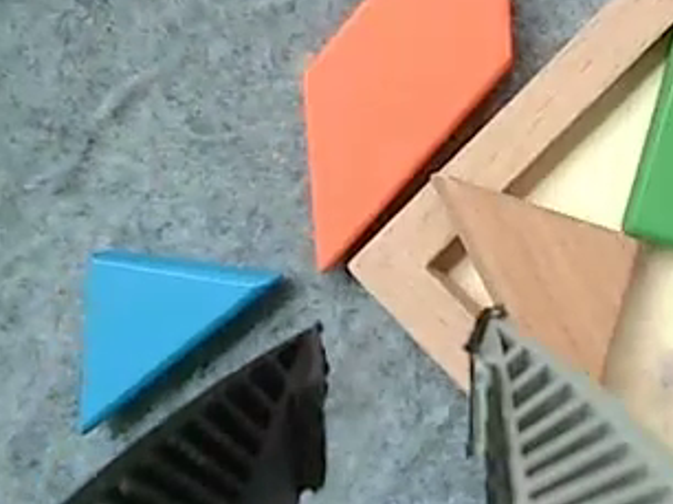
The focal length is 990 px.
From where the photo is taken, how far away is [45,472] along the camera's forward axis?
0.654ft

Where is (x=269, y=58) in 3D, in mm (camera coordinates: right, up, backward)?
(-12, 35, -178)

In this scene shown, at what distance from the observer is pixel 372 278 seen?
16.9cm

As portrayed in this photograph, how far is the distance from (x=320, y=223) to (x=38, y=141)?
6.0 cm

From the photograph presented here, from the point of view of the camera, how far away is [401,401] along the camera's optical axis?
180mm

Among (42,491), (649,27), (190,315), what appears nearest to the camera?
(649,27)

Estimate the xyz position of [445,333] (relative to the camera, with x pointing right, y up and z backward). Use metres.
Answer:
(0.018, -0.014, -0.167)

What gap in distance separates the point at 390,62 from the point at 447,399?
60mm

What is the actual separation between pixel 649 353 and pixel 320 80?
72 millimetres

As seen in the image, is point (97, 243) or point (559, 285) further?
point (97, 243)

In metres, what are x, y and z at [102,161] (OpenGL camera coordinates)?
(-0.044, 0.017, -0.188)

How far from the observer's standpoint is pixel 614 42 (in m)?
0.15

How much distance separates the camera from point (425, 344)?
16.8 centimetres

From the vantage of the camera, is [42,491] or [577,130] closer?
[577,130]

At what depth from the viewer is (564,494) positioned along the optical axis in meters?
0.09

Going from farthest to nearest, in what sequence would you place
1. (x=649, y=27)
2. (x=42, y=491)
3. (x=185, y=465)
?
(x=42, y=491), (x=649, y=27), (x=185, y=465)

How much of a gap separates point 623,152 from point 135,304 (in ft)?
0.29

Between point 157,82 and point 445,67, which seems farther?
point 157,82

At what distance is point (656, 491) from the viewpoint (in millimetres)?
92

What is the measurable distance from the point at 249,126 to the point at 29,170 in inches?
1.76

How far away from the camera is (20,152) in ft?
0.63

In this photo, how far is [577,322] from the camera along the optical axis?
0.15m

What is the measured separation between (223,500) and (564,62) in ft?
0.30
